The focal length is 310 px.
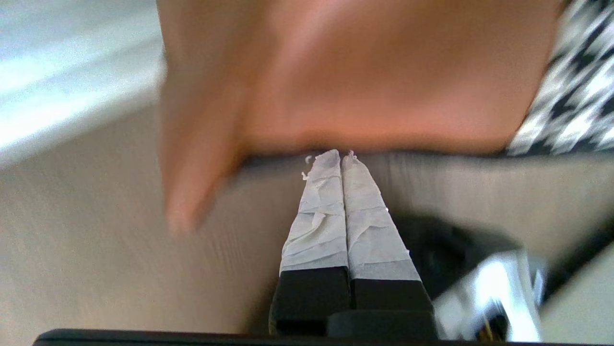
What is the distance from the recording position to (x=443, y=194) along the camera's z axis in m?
0.695

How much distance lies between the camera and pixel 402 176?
628 millimetres

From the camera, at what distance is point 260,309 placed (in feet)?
1.828

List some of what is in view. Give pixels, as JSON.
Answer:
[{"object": "leather", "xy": [383, 72]}]

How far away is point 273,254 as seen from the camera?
20.92 inches

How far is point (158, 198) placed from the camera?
0.413m

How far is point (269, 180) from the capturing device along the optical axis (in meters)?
0.490

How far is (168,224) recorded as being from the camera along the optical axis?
441mm
